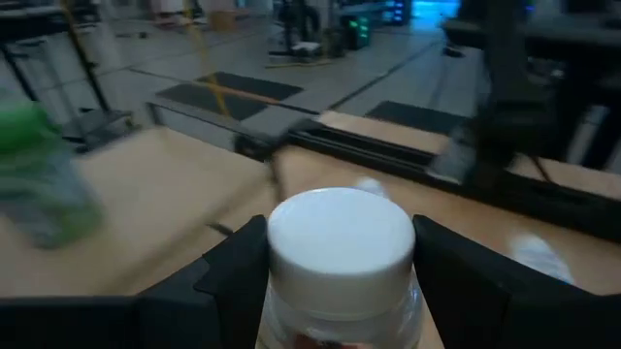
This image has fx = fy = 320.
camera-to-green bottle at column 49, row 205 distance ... 214 mm
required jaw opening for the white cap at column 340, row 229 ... 40 mm
